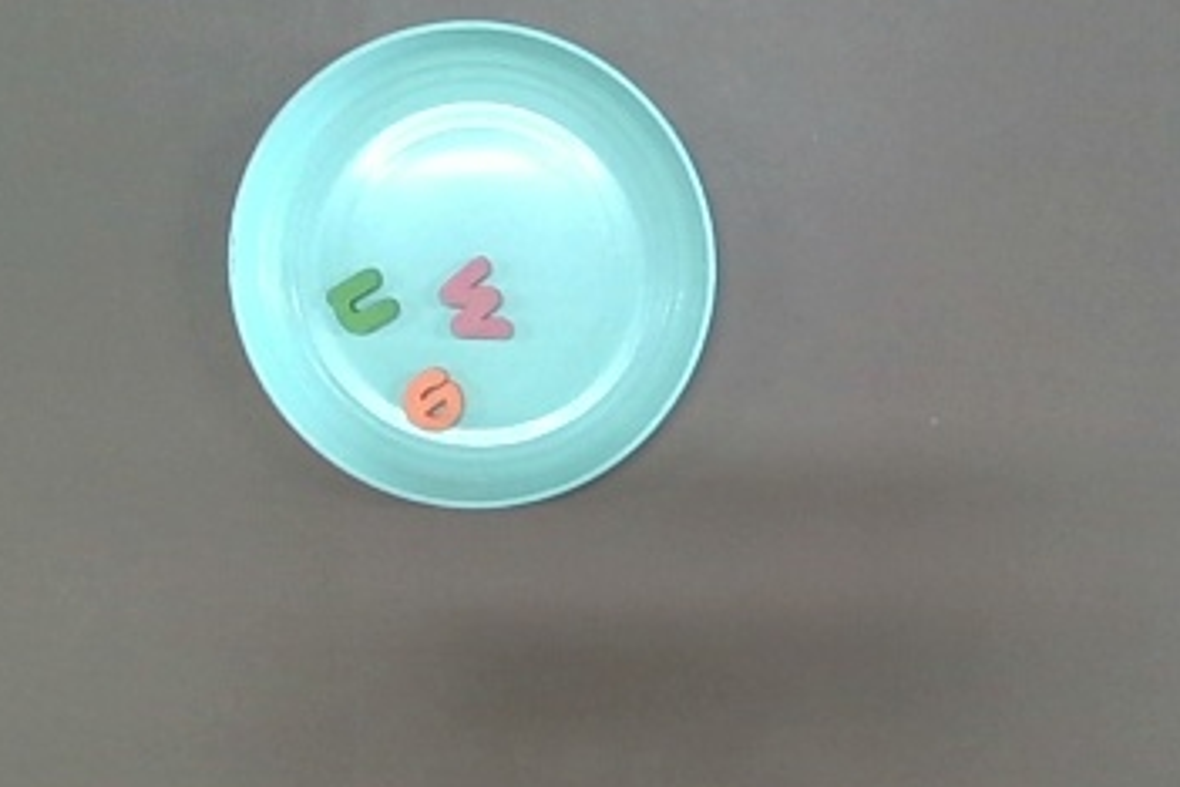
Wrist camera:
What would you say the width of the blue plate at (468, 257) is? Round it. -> 20 cm or so.
